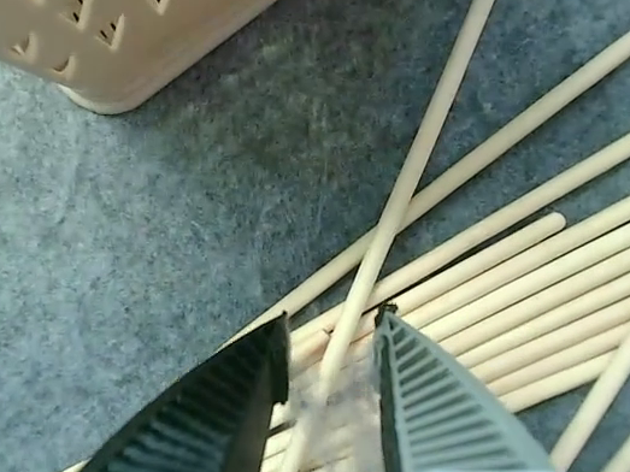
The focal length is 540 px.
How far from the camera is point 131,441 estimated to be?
88 mm

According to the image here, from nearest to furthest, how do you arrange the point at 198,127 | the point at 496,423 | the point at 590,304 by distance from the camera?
1. the point at 496,423
2. the point at 590,304
3. the point at 198,127

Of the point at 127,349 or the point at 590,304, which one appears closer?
the point at 590,304

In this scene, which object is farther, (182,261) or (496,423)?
(182,261)

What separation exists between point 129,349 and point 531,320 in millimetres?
122

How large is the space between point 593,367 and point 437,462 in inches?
3.45

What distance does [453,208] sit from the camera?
159 millimetres

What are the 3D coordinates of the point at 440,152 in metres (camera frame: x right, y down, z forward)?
(0.036, -0.024, 0.159)

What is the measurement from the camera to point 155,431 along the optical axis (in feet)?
0.298

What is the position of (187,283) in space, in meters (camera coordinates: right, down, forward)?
(-0.040, 0.015, 0.170)

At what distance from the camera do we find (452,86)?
156 millimetres

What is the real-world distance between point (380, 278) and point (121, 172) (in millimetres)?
88

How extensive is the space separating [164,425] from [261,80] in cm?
10.9

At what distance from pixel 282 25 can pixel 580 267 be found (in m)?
0.110

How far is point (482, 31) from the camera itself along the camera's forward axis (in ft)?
0.515

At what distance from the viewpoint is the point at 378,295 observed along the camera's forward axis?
15.8 cm

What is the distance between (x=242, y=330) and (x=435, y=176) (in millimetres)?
74

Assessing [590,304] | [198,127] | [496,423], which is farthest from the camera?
[198,127]

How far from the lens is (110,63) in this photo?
146mm

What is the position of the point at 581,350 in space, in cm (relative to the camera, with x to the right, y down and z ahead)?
(7.3, 3.1, 14.9)

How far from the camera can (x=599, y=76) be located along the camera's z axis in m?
0.149

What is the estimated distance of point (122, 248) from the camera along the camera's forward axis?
0.568 feet

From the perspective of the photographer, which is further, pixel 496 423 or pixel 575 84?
pixel 575 84
